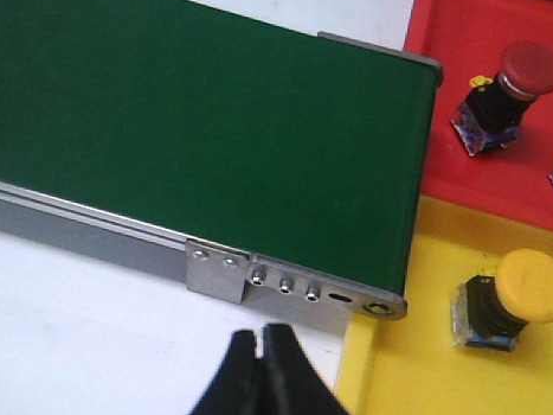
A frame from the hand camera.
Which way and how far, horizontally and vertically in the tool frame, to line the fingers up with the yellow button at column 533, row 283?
Right by 130 millimeters, down by 61 millimeters
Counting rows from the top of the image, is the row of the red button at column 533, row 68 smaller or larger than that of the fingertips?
Smaller
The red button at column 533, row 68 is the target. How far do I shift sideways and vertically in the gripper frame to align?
Right by 157 millimeters, up by 30 millimeters
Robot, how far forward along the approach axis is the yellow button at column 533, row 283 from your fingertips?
About 158 millimeters
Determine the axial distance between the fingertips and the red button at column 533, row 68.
About 255 millimeters
